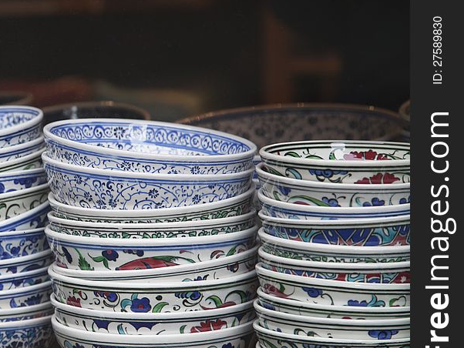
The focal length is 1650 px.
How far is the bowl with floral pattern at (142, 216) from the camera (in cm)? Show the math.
Edge pixels: (50, 208), (254, 205)
Real span ≈ 15.4 cm
Apparent span = √((254 - 50)² + (208 - 205)²) = 204 px
Depth = focal length · real span / apparent span = 1650 · 15.4 / 204 = 124.6 cm
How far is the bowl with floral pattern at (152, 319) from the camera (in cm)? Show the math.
Edge pixels: (53, 314), (253, 319)
Real span ≈ 15.1 cm
Apparent span = √((253 - 53)² + (319 - 314)²) = 200 px
Depth = focal length · real span / apparent span = 1650 · 15.1 / 200 = 124.6 cm
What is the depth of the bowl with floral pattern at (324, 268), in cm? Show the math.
Edge pixels: (258, 261), (409, 274)
Real span ≈ 10.9 cm
Apparent span = √((409 - 258)² + (274 - 261)²) = 152 px
Depth = focal length · real span / apparent span = 1650 · 10.9 / 152 = 118.3 cm
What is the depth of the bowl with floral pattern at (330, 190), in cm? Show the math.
Edge pixels: (258, 181), (409, 200)
Real span ≈ 11.0 cm
Apparent span = √((409 - 258)² + (200 - 181)²) = 152 px
Depth = focal length · real span / apparent span = 1650 · 11.0 / 152 = 119.4 cm
